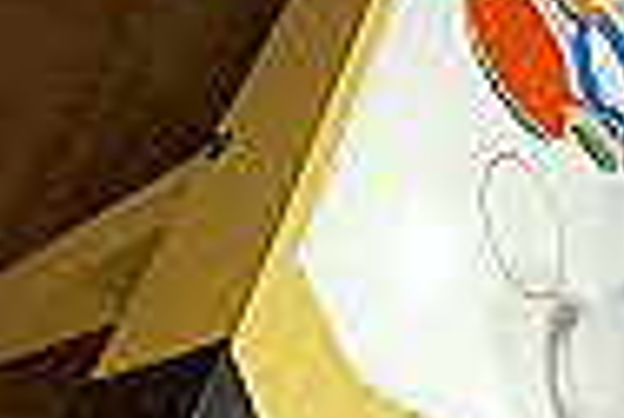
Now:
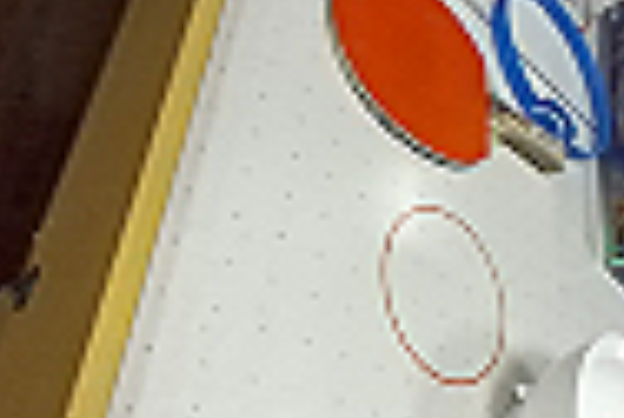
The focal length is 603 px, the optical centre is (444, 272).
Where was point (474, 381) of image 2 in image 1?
[539, 297]
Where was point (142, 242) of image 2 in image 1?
[348, 96]
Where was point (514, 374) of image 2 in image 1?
[568, 310]
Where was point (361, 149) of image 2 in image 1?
[476, 97]
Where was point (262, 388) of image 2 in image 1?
[400, 230]
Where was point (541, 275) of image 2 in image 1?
[594, 245]
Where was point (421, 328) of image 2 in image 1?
[505, 241]
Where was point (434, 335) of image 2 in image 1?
[514, 250]
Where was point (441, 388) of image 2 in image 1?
[514, 291]
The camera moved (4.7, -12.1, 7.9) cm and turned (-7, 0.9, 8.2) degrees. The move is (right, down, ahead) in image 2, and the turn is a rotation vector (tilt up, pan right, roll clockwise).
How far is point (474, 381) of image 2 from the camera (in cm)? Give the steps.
Same point in image 1: (539, 297)
Lens distortion: small
Without the rotation = (539, 297) rotated by (7, -0.9, -8.2) degrees = (527, 210)
Parallax in y = 210 - 381 = -171 px
Pixels from centre = 210 - 272 = -62 px
Depth = (focal length * move down - pixels from centre * move ahead) / parallax = (603 * (-12.1) - (-62) * 7.9) / (-171) = (-7296.3 - (-489.8)) / (-171) = -6806.5 / (-171) = 39.8 cm
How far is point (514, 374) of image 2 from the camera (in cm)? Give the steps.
Same point in image 1: (568, 310)
Lens distortion: small
Without the rotation = (568, 310) rotated by (7, -0.9, -8.2) degrees = (557, 219)
Parallax in y = 219 - 374 = -155 px
Pixels from centre = 219 - 272 = -53 px
Depth = (focal length * move down - pixels from centre * move ahead) / parallax = (603 * (-12.1) - (-53) * 7.9) / (-155) = (-7296.3 - (-418.7)) / (-155) = -6877.6 / (-155) = 44.4 cm
